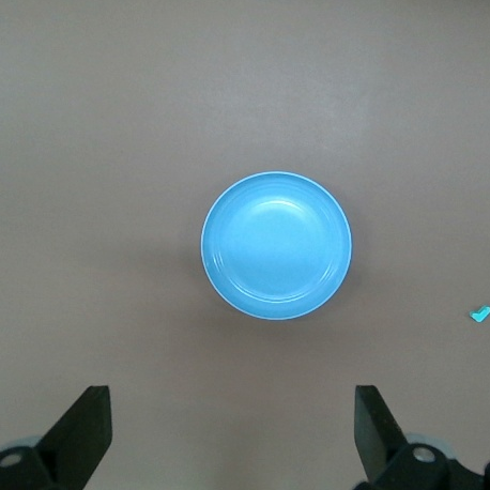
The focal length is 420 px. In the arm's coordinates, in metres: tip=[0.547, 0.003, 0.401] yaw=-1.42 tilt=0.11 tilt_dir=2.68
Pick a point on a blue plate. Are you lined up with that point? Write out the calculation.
Blue plate: at (277, 246)
Going straight down, the gripper lands at: (271, 230)
Gap right in the picture: about 0.008 m
Gap up in the picture: about -0.021 m
Picture right, in the arm's axes = (cos(yaw), sin(yaw)) = (cos(-1.42), sin(-1.42)) = (0.150, -0.989)
Picture up, in the arm's axes = (-sin(yaw), cos(yaw)) = (0.989, 0.150)
Move = gap right * picture right + gap up * picture up = 0.008 * (0.150, -0.989) + (-0.021) * (0.989, 0.150) = (-0.020, -0.011) m
New position = tip + move = (0.547, 0.003) + (-0.020, -0.011) = (0.527, -0.008) m
Distance to move = sqrt((-0.020)^2 + (-0.011)^2) = 0.023 m
Lined up (within 0.02 m)? 0.023 >= 0.02, so no
